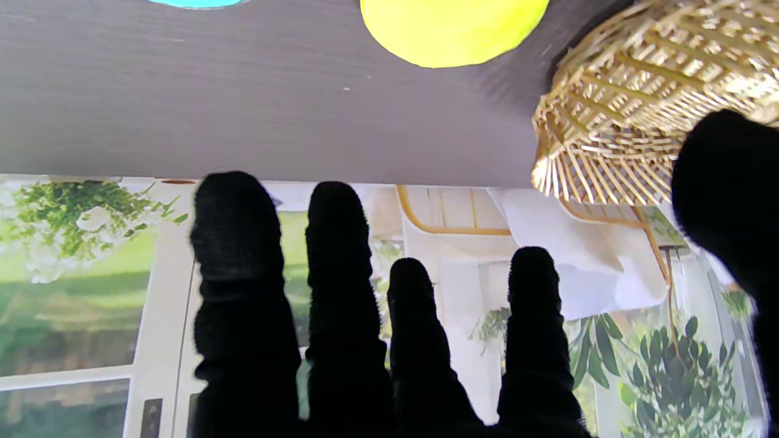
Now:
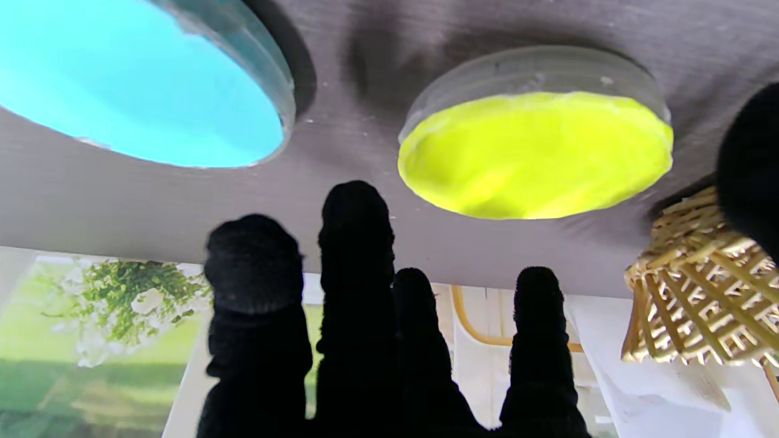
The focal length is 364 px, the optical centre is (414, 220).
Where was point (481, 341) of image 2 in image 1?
[426, 231]
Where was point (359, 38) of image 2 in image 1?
out of view
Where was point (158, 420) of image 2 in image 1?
[132, 320]
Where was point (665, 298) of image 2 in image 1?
[558, 125]
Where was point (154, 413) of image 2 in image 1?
[126, 314]
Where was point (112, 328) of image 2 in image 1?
[61, 246]
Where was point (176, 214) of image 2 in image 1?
[133, 96]
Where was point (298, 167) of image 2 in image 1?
[265, 21]
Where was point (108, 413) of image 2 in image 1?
[77, 320]
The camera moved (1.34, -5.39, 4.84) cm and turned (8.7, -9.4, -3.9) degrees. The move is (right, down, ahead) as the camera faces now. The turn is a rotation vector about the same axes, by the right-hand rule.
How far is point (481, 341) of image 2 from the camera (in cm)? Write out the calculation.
In image 1: (426, 231)
Lens distortion: small
Corrected for the turn = (426, 231) rotated by (-8.7, 9.4, 3.9) degrees = (485, 291)
Shift in y = 291 - 341 = -50 px
Pixels from centre = 291 - 220 = 71 px
Depth = (focal length * move down - pixels from centre * move ahead) / shift = (364 * (-5.39) - 71 * 4.84) / (-50) = (-1961.96 - 343.64) / (-50) = -2305.6 / (-50) = 46.1 cm
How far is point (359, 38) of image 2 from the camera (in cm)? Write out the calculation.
In image 1: out of view, so can't triangulate
Depth by eye ~ 9.6 cm
